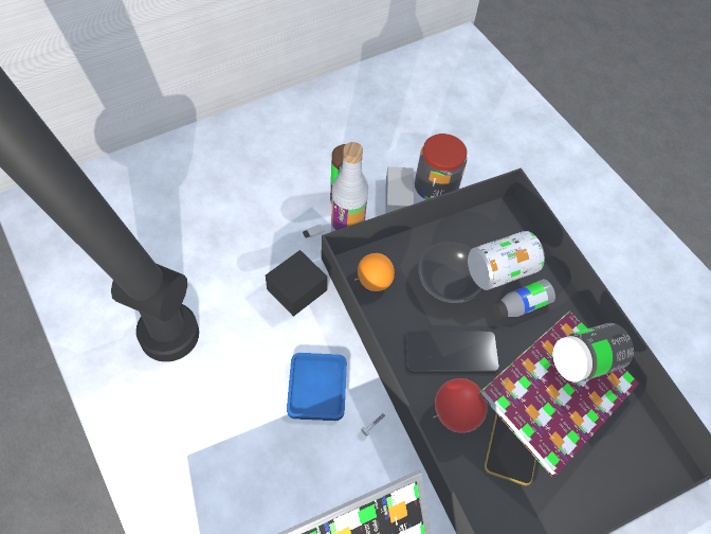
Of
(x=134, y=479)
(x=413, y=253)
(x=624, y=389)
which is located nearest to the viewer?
(x=134, y=479)

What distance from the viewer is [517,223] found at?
1.27 metres

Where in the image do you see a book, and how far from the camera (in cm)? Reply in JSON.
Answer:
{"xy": [554, 399], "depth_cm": 102.4}

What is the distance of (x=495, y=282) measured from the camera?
110.5cm

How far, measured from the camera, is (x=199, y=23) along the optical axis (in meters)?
1.19

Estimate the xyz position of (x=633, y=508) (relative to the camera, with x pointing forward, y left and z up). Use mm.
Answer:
(1010, -418, -362)

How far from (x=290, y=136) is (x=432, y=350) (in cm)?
53.1

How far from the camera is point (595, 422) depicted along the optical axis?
1.02 meters

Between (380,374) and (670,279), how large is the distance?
1.886 ft

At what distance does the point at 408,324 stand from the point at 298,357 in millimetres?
194

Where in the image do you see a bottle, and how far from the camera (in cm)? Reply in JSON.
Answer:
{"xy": [525, 300], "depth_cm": 113.9}

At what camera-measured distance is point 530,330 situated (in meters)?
1.16

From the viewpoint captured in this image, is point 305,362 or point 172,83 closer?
point 305,362

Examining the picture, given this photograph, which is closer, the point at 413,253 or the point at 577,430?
the point at 577,430

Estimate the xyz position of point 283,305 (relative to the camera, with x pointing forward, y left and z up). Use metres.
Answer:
(1.159, 0.123, -0.066)

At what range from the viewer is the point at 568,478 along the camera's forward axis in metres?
1.03

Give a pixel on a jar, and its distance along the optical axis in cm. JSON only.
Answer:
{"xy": [440, 165], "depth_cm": 120.0}

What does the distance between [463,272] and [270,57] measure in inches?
22.39

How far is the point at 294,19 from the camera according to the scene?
1293mm

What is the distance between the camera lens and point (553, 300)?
1162mm
